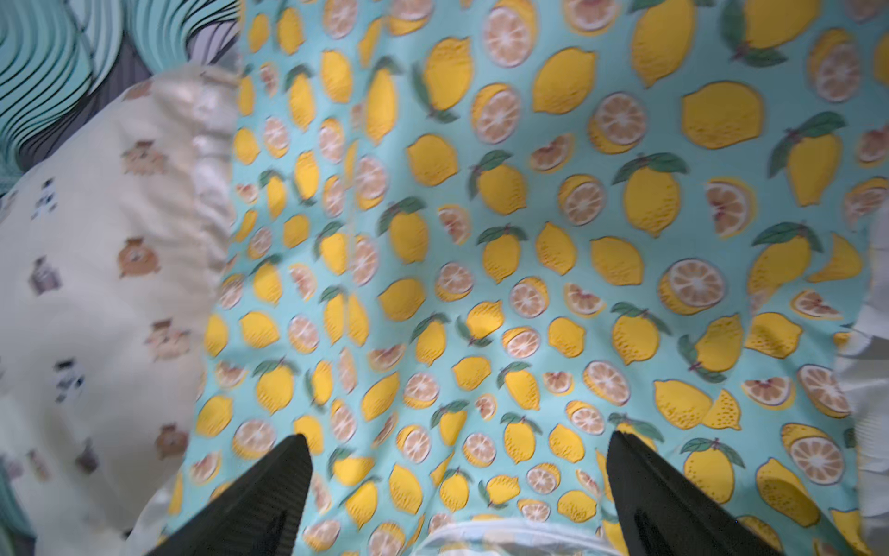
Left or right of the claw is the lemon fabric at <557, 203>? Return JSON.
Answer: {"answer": "right"}
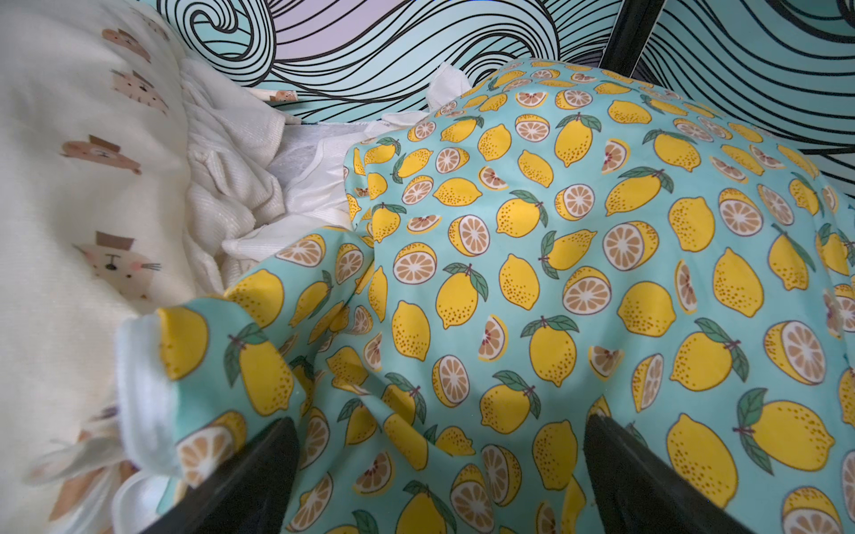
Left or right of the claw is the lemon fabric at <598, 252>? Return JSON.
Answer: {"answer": "right"}
